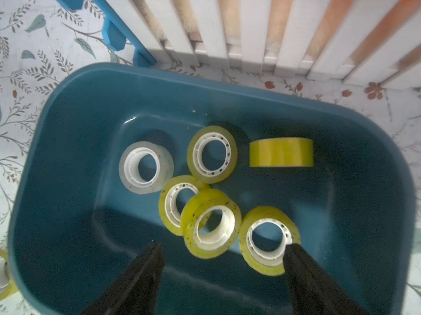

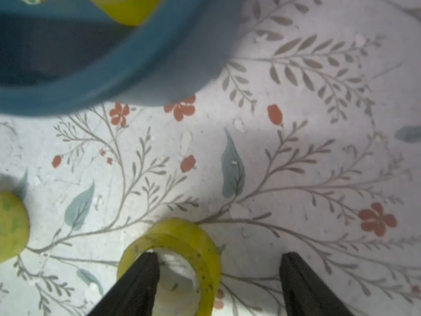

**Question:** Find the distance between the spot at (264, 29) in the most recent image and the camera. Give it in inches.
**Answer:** The depth is 3.7 inches.

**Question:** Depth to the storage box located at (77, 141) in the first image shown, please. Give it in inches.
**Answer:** Roughly 6.4 inches.

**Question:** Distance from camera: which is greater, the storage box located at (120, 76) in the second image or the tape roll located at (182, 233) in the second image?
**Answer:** The tape roll, it's more distant.

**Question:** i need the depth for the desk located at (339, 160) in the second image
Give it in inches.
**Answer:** That's 3.6 inches.

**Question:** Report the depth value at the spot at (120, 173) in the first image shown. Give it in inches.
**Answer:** Its depth is about 6.8 inches.

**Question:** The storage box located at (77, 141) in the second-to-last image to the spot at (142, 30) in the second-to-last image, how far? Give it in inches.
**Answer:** About 4.2 inches apart.

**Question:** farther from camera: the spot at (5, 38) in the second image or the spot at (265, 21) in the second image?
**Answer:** That's the spot at (5, 38) in the second image.

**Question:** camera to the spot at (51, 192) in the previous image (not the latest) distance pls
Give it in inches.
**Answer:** I'd say 6.0 inches.

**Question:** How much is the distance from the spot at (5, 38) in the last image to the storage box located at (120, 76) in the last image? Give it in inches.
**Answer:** I'd say 5.8 inches.

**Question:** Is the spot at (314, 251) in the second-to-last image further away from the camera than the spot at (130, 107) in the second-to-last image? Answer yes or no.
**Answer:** No.

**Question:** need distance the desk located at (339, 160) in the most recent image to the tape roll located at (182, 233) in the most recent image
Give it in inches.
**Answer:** That's roughly 3.1 inches.

